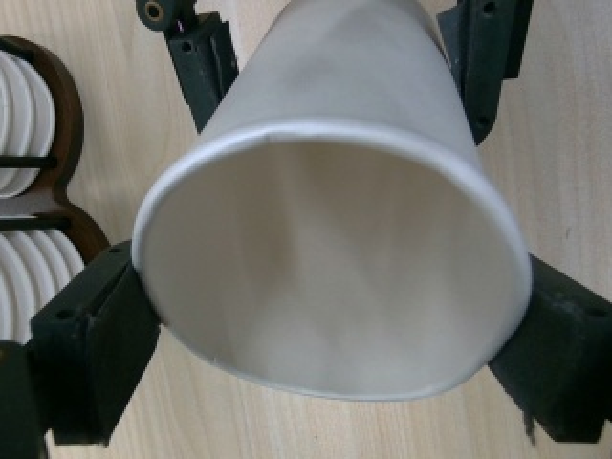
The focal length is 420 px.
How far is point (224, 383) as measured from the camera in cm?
22.6

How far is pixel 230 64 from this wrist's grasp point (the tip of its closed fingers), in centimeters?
6.4

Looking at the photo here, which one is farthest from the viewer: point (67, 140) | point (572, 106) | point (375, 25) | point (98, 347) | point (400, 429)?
point (67, 140)

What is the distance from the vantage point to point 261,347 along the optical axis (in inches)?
3.67

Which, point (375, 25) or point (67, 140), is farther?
point (67, 140)

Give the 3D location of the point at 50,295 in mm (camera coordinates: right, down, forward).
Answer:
(-132, 34, 203)

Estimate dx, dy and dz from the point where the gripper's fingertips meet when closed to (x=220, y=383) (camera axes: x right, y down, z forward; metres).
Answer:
(-0.049, 0.078, 0.113)

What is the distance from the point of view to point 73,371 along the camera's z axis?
2.39 inches

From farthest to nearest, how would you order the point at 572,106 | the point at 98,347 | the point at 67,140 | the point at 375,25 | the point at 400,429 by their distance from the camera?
1. the point at 67,140
2. the point at 400,429
3. the point at 572,106
4. the point at 375,25
5. the point at 98,347

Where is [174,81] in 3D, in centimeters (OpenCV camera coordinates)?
(-7.2, -8.1, 22.3)

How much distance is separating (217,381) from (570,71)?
0.733 feet

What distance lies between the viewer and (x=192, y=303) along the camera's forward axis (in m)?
0.085

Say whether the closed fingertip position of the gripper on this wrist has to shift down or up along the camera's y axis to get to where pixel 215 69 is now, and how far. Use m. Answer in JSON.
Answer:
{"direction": "up", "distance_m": 0.053}

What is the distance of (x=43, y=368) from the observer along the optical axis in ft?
0.198

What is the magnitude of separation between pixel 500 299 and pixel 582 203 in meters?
0.139

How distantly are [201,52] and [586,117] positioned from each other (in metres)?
0.158

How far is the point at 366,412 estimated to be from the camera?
207mm

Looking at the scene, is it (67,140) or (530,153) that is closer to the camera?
(530,153)

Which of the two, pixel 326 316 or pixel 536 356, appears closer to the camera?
pixel 536 356

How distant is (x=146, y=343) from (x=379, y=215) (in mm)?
59

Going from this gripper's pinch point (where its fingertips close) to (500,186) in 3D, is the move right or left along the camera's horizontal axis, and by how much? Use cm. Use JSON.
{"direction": "right", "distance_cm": 8.4}

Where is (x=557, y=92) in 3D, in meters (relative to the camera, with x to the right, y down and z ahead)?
(0.104, -0.057, 0.179)

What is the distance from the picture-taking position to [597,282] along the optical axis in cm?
18.2

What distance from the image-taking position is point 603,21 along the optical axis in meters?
0.174

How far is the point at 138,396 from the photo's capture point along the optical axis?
24.2 cm

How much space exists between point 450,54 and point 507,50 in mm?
13
